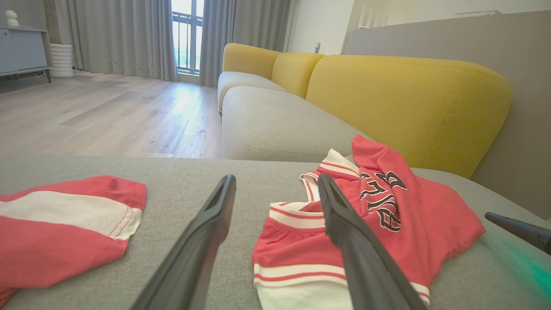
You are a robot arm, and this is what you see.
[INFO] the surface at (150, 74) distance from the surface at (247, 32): 1.60 metres
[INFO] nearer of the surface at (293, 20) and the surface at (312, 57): the surface at (312, 57)
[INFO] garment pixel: (388, 223)
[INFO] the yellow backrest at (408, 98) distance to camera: 0.75 metres
